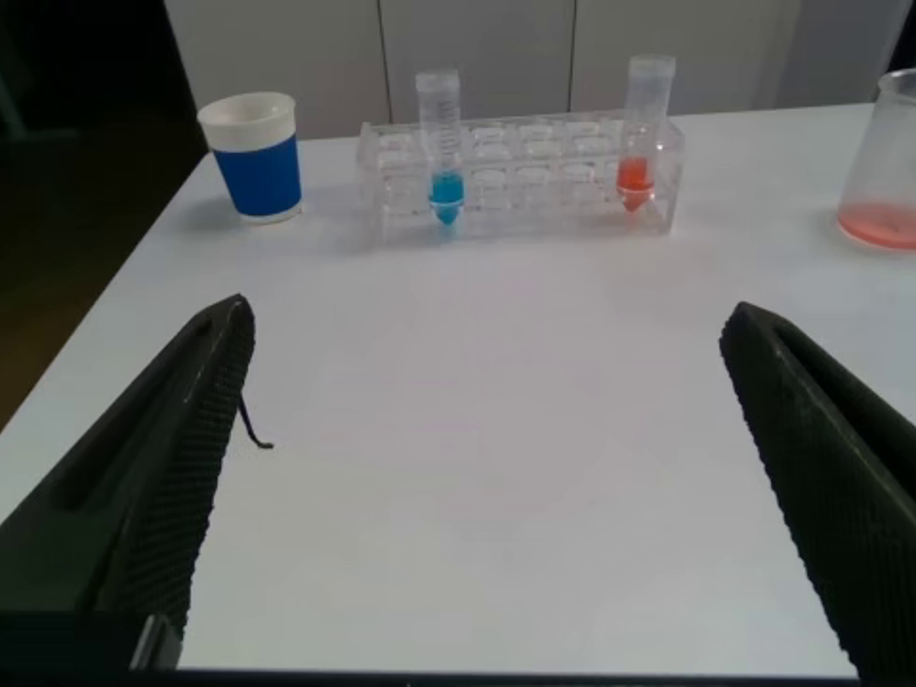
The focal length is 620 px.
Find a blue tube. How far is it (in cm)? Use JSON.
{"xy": [441, 142], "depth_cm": 46.0}
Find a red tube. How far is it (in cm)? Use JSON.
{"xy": [647, 132], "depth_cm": 45.3}
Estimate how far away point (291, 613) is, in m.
0.26
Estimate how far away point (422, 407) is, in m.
0.35
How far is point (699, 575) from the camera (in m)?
0.26
